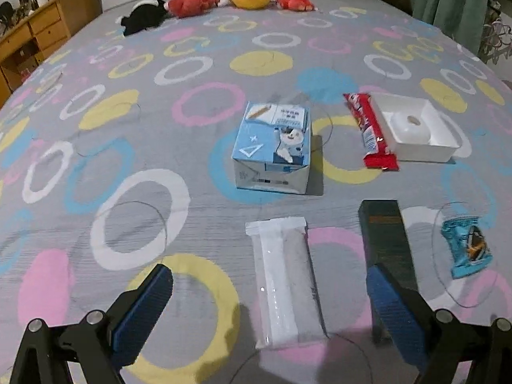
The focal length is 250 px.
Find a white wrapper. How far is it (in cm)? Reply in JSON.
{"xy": [288, 296], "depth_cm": 15.6}
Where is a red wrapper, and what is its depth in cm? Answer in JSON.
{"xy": [379, 156], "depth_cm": 24.0}
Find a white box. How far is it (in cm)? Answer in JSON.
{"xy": [443, 145], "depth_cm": 23.0}
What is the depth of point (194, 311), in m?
0.16
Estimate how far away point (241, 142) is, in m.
0.20
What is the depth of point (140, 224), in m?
0.20
